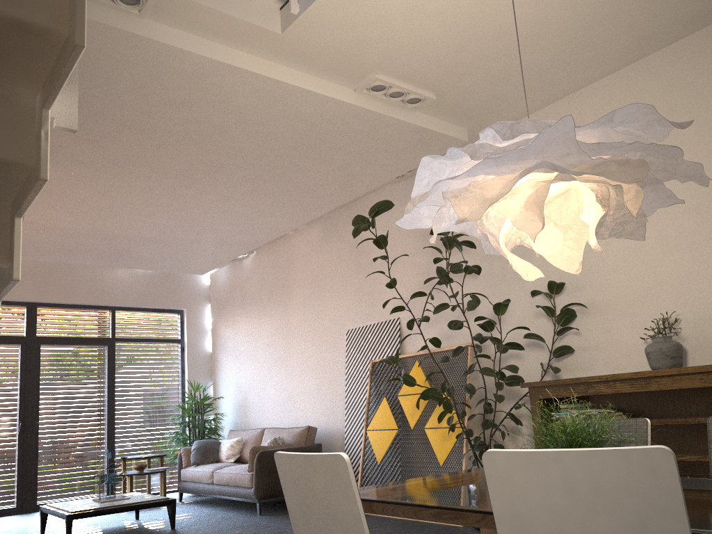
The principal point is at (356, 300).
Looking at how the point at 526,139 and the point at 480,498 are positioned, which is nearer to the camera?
the point at 526,139

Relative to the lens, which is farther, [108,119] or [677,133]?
[108,119]

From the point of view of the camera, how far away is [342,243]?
7625mm

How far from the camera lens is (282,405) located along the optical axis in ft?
27.9

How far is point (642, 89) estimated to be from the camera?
15.5 feet

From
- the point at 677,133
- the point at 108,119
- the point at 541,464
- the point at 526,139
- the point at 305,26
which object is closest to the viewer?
the point at 541,464

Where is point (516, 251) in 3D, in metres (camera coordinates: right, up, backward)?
(1.45, 0.45, -5.56)

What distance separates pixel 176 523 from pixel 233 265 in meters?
4.47

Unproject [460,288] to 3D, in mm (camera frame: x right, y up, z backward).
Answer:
(1029, 125, -6053)

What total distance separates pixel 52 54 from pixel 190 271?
874 cm

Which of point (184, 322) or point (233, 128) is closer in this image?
point (233, 128)

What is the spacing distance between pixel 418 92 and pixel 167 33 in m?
1.99

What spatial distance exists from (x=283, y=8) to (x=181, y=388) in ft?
23.6

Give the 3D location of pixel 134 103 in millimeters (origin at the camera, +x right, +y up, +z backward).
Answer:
(-1661, 1482, -4617)

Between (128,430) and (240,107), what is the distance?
636 cm

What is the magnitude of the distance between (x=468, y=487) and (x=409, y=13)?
3053 mm

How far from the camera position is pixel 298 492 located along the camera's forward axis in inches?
77.8

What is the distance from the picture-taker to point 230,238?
8.17 meters

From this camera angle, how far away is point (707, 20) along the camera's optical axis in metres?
4.30

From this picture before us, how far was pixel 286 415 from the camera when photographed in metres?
8.41

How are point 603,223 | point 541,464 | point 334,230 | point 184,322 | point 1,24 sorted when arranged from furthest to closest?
point 184,322 → point 334,230 → point 603,223 → point 541,464 → point 1,24

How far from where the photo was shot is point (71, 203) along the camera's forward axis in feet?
21.5

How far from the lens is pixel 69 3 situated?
124cm
